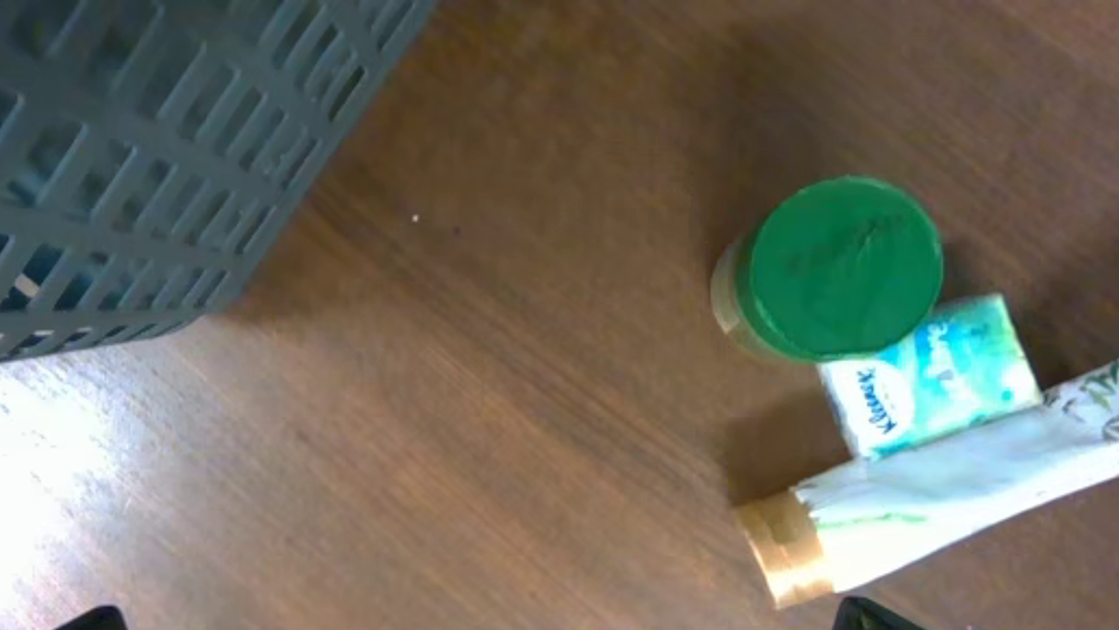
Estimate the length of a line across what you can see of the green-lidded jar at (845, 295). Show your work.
True size ≈ 6.3 cm
Edges: (773, 211), (888, 344)
Apparent size = √((888 - 773)² + (344 - 211)²) = 176 px
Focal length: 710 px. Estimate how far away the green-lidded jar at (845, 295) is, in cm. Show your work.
Distance = focal length · true size / apparent size = 710 · 6.3 / 176 = 25.4 cm
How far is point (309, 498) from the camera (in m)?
0.374
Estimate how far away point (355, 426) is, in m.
0.368
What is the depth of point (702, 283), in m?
0.341
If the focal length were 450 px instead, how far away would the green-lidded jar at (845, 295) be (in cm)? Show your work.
Distance = focal length · true size / apparent size = 450 · 6.3 / 176 = 16.1 cm
